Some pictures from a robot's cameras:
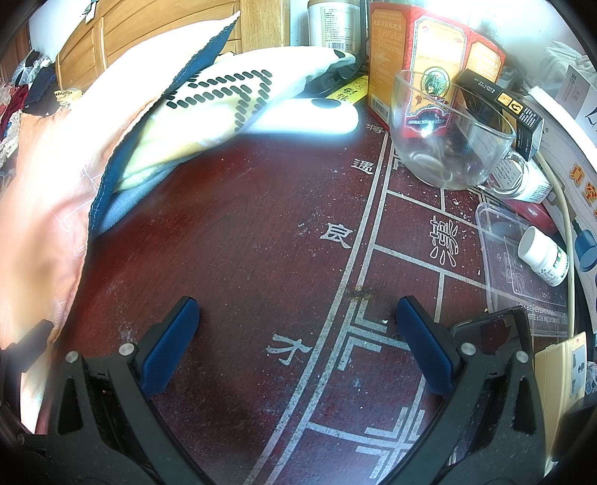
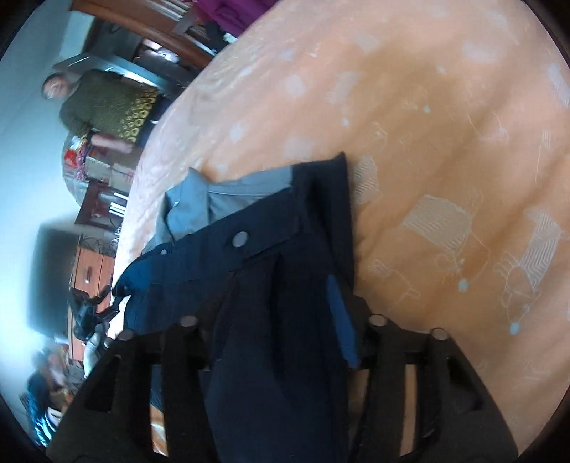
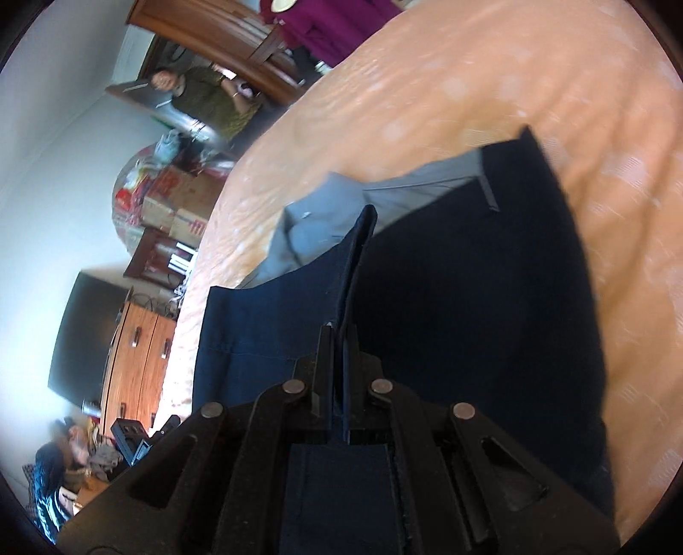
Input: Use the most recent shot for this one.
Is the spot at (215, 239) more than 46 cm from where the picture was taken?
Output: yes
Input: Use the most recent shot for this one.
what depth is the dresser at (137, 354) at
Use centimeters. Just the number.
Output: 111.7
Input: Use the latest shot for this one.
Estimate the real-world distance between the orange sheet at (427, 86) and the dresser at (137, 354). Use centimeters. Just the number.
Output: 165.5
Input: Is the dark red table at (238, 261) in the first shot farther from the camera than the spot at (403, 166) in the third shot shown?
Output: no
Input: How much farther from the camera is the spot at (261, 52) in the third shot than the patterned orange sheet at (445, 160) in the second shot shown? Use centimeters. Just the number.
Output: 119.3
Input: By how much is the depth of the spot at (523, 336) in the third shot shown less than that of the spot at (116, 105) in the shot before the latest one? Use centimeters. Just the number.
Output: 68.5
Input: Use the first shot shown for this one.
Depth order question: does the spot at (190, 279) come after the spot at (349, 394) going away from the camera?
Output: yes
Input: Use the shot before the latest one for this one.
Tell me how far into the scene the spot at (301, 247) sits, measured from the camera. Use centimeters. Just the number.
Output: 14.2
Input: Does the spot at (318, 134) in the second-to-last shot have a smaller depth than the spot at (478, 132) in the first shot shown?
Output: no
